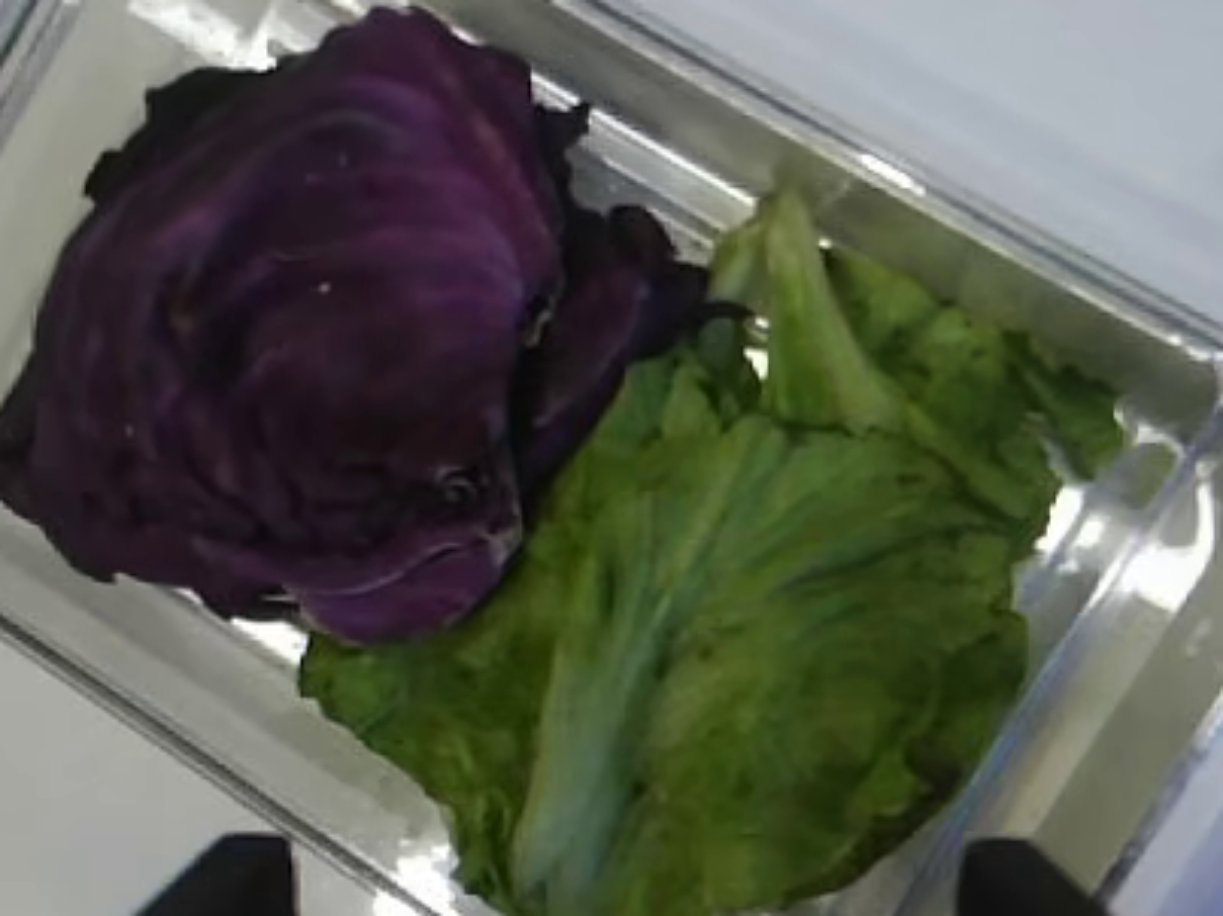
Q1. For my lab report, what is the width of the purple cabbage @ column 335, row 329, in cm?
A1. 9.9 centimeters

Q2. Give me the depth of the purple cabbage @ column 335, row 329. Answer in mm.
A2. 240 millimeters

